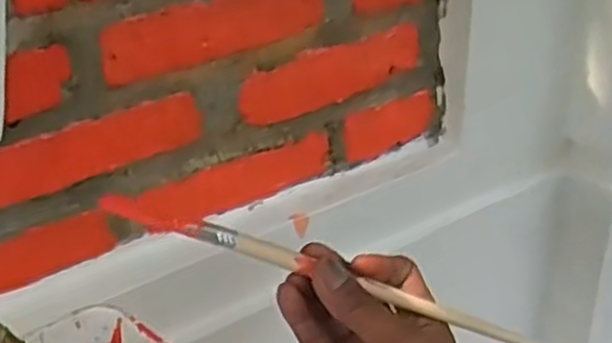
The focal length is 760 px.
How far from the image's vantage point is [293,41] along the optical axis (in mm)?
529

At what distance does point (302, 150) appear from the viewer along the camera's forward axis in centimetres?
58.0

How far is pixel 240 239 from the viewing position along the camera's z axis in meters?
0.41

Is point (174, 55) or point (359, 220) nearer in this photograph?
point (174, 55)

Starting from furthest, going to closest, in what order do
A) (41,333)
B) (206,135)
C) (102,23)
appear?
(206,135), (102,23), (41,333)

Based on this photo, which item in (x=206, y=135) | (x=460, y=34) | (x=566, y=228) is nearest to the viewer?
(x=206, y=135)

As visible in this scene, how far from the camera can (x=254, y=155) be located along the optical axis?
558 mm

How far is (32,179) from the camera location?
1.553 ft

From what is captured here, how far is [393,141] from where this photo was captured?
0.62 metres

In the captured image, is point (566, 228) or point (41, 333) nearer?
point (41, 333)

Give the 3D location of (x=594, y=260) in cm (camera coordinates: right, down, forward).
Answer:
(27.4, 8.5, 71.4)

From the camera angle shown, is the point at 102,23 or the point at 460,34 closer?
the point at 102,23

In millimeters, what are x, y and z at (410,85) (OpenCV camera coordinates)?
(83, -69, 608)

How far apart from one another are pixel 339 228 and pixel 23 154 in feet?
1.22

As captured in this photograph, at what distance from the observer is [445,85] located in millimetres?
617

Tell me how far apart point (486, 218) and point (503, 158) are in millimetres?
92

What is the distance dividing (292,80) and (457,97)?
0.15m

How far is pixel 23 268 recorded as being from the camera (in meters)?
0.50

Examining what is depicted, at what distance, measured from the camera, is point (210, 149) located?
0.53 m

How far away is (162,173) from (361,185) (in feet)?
0.55

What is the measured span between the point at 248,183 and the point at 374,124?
11.4cm

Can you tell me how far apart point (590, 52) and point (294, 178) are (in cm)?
27.3

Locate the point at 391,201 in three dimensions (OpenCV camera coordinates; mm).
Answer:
(84, 30, 750)
